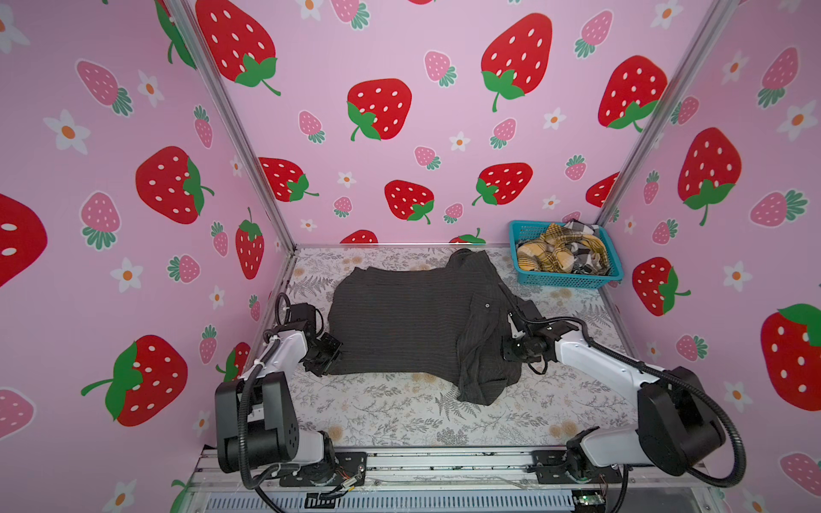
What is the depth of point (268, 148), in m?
0.973
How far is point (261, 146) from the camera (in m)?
0.956
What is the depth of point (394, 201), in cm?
111.0
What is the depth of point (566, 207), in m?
1.147
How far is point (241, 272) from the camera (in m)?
0.950
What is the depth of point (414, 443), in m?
0.797
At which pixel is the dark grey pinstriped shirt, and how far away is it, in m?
(453, 324), 0.932 m
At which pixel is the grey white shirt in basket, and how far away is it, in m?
(584, 260), 1.021 m
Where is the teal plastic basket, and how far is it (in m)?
(519, 230), 1.190 m
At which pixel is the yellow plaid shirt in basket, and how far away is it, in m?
(551, 252), 1.078 m
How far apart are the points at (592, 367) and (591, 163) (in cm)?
74.5
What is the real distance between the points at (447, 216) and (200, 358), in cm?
87.1
